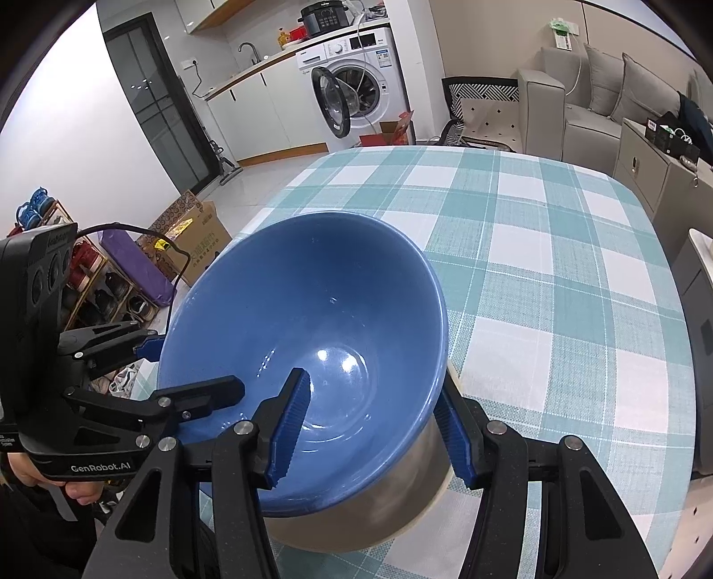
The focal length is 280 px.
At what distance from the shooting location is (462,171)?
1.315 ft

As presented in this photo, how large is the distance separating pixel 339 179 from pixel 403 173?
0.401 ft

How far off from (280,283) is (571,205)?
398mm

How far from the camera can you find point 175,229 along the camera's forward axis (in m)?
0.995

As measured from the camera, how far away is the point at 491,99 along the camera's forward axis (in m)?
1.350

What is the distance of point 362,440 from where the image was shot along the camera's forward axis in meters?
0.135

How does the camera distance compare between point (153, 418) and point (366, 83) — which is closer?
point (153, 418)

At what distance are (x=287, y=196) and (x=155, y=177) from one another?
56.27 inches

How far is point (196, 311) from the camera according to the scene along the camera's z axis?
16.1 cm

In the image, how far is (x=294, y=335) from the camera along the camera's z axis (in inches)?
7.58

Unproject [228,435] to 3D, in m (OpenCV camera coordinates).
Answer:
(-0.044, 0.040, 0.071)

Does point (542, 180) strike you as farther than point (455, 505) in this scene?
Yes

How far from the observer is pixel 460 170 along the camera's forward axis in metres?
0.402

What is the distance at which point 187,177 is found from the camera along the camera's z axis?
1844 millimetres

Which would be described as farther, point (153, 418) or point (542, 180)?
point (542, 180)

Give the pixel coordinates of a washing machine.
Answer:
(357, 89)

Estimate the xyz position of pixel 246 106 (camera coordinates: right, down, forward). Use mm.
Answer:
(-1008, -1649, 1611)

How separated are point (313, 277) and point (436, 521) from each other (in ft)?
0.643
